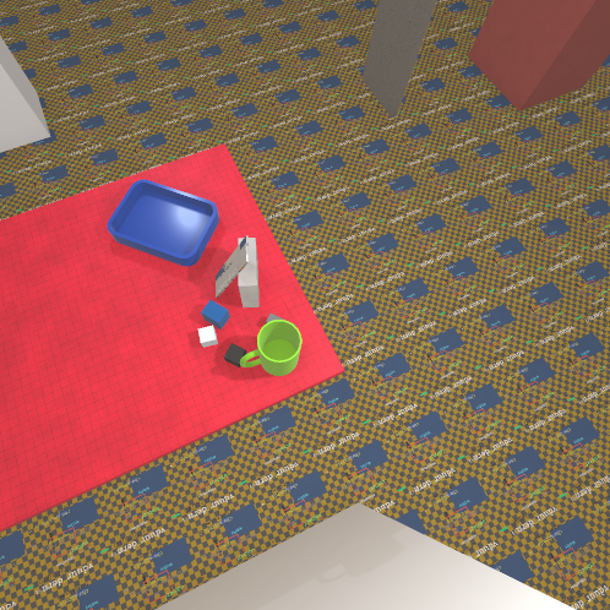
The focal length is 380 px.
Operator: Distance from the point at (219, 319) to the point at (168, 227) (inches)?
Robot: Approximately 10.1 in
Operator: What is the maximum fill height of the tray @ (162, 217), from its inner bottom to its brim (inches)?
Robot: Approximately 1.0 in
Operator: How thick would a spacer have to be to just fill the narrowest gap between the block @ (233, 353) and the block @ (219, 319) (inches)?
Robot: Approximately 1.7 in
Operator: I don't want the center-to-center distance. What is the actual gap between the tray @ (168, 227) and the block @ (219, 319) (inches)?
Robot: Approximately 4.1 in
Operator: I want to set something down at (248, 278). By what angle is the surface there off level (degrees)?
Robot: Approximately 1 degree
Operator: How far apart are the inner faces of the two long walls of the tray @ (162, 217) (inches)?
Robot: Approximately 5.2 in
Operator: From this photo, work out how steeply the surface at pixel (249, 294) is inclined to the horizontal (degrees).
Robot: Approximately 90 degrees
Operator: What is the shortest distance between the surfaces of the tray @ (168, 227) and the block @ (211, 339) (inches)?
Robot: Approximately 5.9 in
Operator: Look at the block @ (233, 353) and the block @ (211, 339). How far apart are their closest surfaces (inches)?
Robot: Approximately 1.1 in
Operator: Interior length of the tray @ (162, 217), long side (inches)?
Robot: Approximately 7.3 in
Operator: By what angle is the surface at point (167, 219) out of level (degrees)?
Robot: Approximately 0 degrees
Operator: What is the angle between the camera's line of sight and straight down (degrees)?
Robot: Approximately 23 degrees
